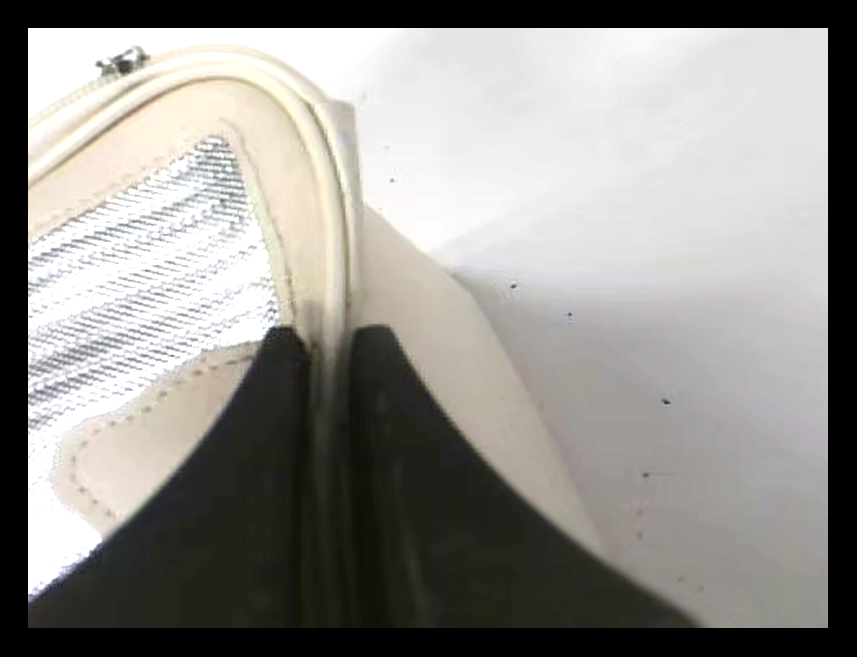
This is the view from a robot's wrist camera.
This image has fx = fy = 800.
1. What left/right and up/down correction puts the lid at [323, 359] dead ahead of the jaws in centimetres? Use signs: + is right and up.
-0.1, +1.0
